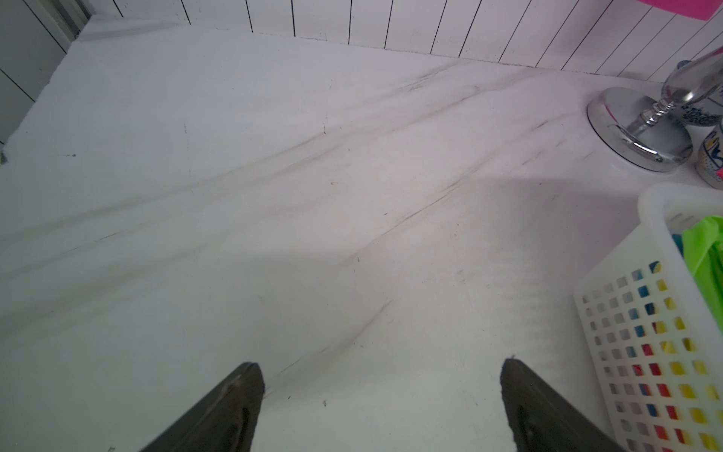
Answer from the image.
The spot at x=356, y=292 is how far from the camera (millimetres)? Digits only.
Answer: 205
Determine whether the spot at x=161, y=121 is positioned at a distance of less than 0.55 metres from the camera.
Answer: Yes
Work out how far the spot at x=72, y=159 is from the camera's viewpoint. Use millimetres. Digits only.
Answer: 212
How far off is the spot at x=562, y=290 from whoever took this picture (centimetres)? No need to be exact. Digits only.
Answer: 24
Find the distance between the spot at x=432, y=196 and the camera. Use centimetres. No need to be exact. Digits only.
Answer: 26
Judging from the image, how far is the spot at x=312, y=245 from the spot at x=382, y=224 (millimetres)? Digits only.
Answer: 67
